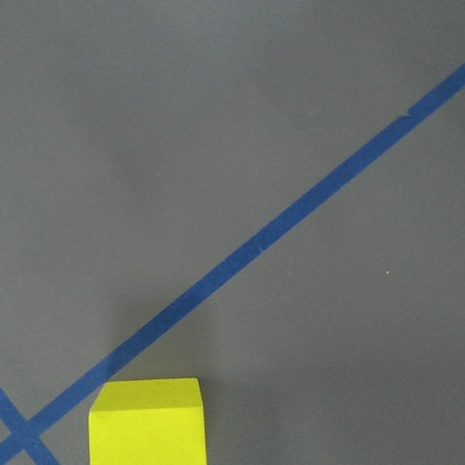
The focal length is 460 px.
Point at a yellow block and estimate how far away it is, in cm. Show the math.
Position in the image: (148, 421)
Edge pixels: (87, 424), (204, 421)
Span in the image = √((204 − 87)² + (424 − 421)²) = 117 px
True span ≈ 5.1 cm
Distance from the camera = focal length × true span / span in the image = 460 × 5.1 / 117 = 20.1 cm
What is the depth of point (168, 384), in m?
0.235
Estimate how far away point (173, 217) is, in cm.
24.9
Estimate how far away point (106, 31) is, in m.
0.254
